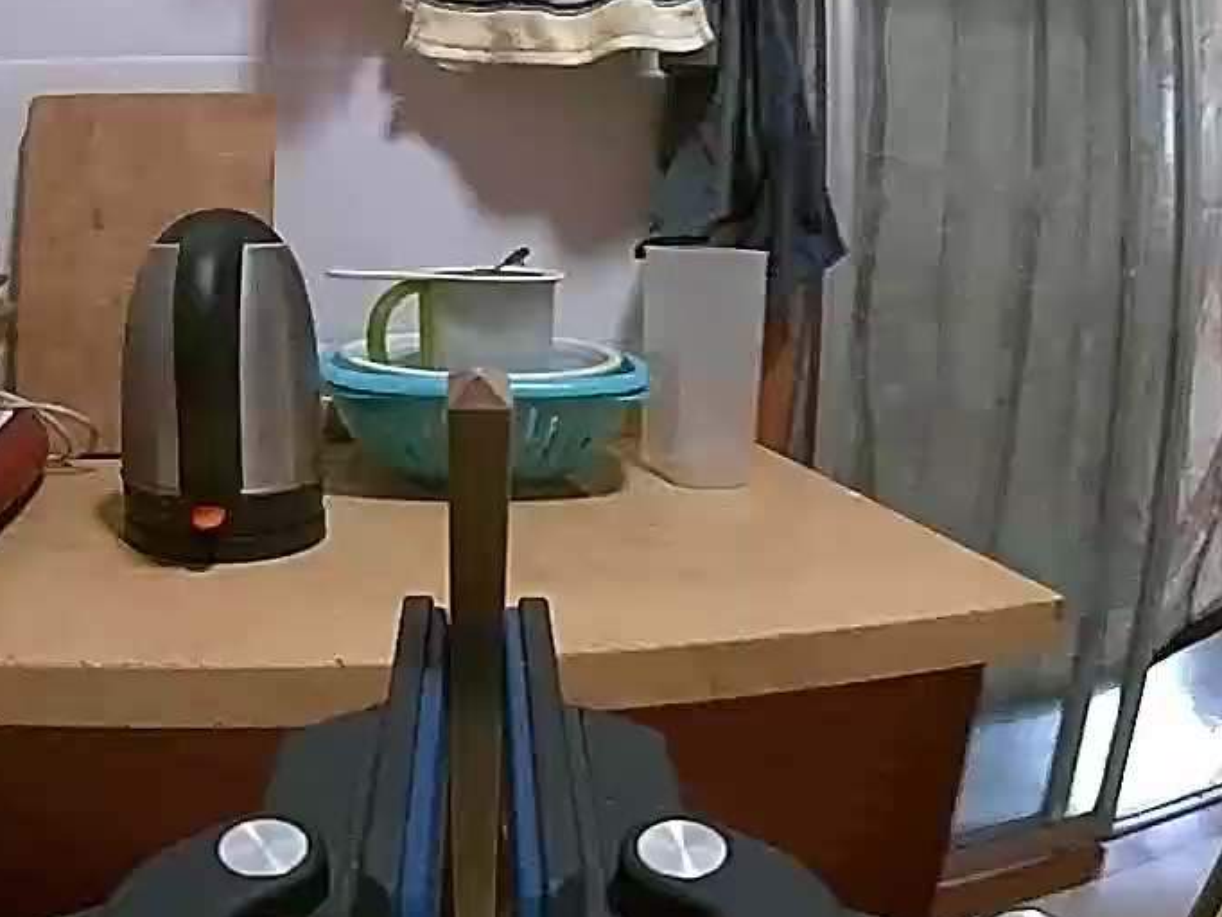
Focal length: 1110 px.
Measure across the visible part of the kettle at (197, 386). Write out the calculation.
True size ≈ 13.7 cm
Edges: (122, 388), (318, 383)
Apparent size = √((318 − 122)² + (388 − 383)²) = 196 px
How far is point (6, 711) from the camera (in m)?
0.544
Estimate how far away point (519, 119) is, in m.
1.144
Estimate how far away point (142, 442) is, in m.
0.730
